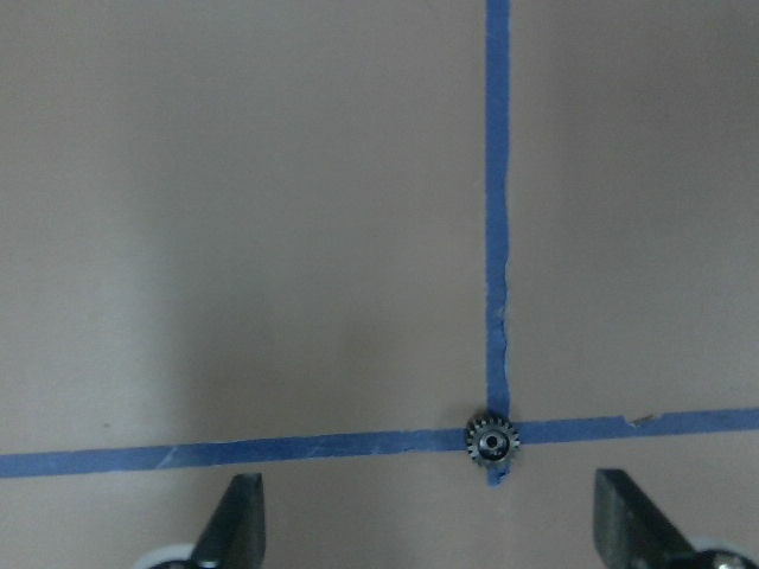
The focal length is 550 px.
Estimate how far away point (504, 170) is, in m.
0.208
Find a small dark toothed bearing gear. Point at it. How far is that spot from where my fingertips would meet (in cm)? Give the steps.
Where the fingertips would meet: pixel (425, 483), depth: about 16.0 cm
Small dark toothed bearing gear: pixel (491, 435), depth: about 21.8 cm
Ahead = object depth - fingertip depth = 21.8 - 16.0 = 5.8 cm
Right of the fingertips: about 3.1 cm
Down from the fingertips: about 0.2 cm
Straight-line distance = sqrt(ahead^2 + right^2 + down^2) = sqrt(5.8^2 + 3.1^2 + 0.2^2) = 6.6 cm
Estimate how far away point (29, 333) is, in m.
0.207
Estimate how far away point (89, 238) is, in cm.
20.4
